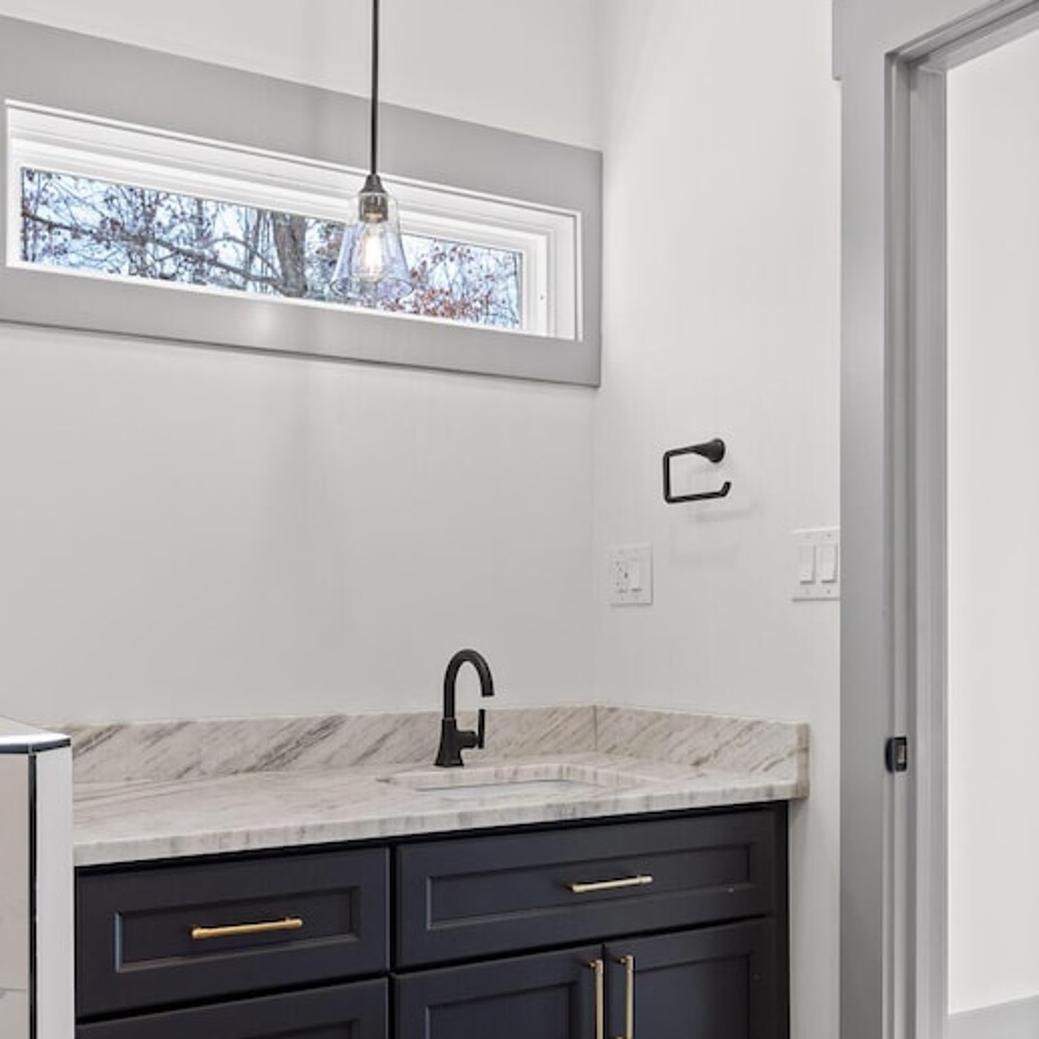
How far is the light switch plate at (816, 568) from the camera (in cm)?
218.0
